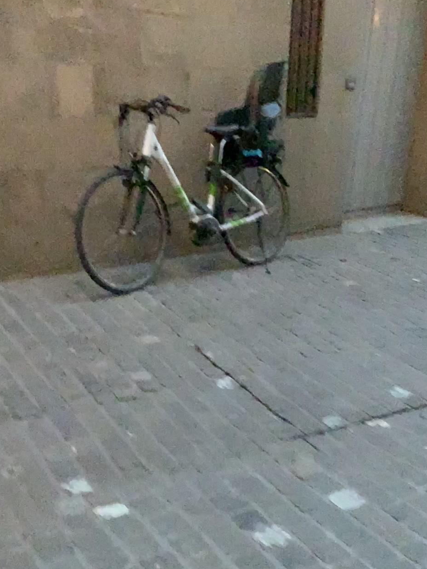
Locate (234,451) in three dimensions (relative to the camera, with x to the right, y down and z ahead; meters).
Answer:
(0.08, 0.62, 2.72)

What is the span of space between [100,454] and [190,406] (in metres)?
0.53

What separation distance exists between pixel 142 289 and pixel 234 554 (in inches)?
96.3

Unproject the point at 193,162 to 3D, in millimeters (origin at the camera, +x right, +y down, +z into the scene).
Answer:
(-130, -810, 4898)

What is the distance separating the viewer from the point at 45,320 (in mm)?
3807

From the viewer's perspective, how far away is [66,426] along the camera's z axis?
2.80 meters

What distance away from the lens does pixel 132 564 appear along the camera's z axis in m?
2.04

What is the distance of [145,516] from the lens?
228 centimetres

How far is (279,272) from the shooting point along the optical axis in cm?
498

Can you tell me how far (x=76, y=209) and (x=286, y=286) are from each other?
143 cm

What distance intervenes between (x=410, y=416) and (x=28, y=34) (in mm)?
2784

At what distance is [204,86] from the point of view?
16.0 feet

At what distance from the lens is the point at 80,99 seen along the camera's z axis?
14.0 ft

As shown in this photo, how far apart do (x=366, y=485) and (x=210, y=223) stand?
8.05 feet

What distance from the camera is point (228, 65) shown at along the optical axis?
5.00 metres

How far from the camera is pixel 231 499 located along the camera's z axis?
2395 mm

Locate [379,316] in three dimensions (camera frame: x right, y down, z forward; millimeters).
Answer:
(980, 192, 4311)
